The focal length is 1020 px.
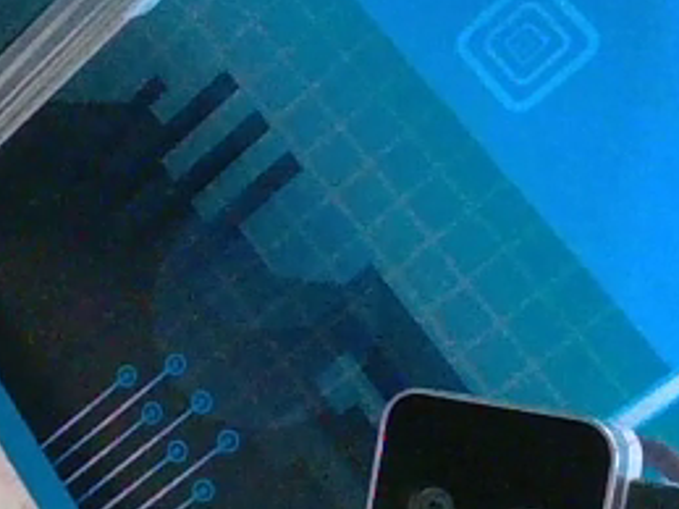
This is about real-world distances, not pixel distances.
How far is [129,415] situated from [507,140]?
0.35 m

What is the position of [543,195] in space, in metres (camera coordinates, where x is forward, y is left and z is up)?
(0.727, -0.137, 0.039)

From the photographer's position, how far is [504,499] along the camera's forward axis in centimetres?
17.6

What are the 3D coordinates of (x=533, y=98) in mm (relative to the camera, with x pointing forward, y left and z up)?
(739, -131, 106)

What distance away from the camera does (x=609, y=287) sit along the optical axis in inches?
27.81

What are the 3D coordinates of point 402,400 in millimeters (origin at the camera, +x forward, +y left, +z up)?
(186, -11, -26)

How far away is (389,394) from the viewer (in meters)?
0.73

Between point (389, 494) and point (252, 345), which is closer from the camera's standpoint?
point (389, 494)

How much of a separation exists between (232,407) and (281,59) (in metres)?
0.27

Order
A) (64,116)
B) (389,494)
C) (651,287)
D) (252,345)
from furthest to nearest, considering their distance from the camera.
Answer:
(64,116)
(252,345)
(651,287)
(389,494)

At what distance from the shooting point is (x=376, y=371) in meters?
0.74

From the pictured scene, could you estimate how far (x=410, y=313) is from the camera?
0.74 meters

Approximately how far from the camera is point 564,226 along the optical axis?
2.363 feet

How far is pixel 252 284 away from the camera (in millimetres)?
772

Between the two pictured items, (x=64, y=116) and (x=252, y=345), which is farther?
(x=64, y=116)

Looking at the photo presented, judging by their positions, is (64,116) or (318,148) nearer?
(318,148)

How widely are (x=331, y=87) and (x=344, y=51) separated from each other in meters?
0.03

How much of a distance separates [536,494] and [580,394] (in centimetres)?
54.4

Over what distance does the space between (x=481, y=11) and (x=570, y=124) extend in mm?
105

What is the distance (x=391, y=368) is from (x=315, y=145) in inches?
6.94

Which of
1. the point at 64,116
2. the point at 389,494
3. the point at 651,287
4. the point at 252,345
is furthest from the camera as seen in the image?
the point at 64,116

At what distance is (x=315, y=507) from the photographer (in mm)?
732

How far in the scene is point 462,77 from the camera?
2.477ft
